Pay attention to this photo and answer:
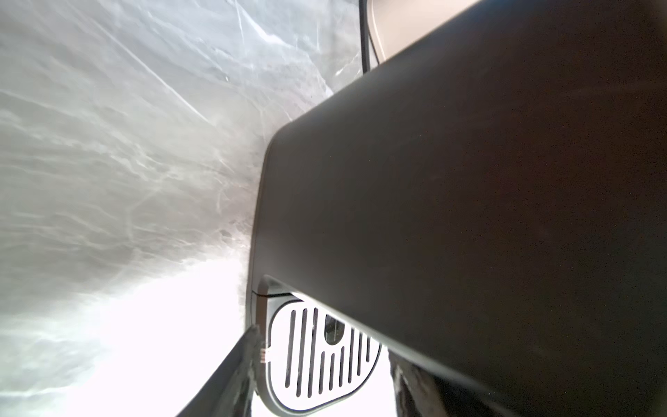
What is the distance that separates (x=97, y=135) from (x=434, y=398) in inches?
6.91

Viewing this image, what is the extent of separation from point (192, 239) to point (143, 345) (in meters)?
0.058

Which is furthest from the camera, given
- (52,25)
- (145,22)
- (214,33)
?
(214,33)

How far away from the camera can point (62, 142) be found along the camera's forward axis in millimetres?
111

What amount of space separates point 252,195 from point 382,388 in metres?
0.244

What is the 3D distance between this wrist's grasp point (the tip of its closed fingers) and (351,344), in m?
0.116

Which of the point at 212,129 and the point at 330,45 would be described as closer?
the point at 212,129

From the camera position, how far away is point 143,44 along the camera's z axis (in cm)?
13.0

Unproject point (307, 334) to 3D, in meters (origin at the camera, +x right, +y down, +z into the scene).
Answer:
(-0.014, 0.088, 0.170)

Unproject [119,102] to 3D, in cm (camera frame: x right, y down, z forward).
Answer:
(-11.0, -5.1, 12.4)

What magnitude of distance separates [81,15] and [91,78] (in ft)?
0.094

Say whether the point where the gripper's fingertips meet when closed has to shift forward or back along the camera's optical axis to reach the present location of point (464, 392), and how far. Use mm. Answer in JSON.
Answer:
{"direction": "back", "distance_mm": 36}

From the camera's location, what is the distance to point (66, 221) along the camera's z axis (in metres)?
0.112

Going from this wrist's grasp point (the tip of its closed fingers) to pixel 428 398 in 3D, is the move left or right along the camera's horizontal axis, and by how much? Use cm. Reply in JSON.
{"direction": "right", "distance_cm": 2.7}

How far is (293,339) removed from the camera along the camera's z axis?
0.163 m

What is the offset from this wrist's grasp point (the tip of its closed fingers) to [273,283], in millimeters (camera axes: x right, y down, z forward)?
(-35, -3, 57)

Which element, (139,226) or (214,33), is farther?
(214,33)

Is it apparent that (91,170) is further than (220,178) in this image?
No

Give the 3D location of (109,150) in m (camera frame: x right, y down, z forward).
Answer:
(-0.113, -0.027, 0.121)

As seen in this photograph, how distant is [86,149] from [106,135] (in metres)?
0.011

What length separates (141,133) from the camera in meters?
0.129

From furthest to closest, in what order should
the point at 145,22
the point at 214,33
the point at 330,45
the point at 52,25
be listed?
the point at 330,45, the point at 214,33, the point at 145,22, the point at 52,25

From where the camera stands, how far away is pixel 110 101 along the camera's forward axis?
0.399ft

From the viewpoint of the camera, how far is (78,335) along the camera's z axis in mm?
115

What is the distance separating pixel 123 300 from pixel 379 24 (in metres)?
0.290

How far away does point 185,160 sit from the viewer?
142 mm

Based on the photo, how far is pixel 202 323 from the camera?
148 millimetres
